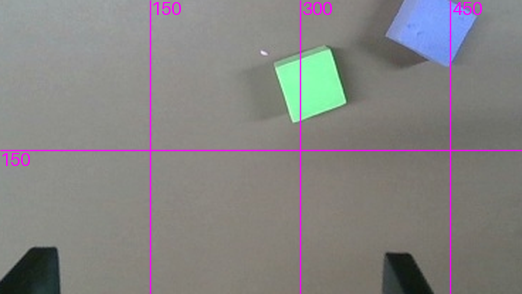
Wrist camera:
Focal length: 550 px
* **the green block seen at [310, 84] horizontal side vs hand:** Right.
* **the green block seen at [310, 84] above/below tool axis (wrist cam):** Up 1.5 cm.
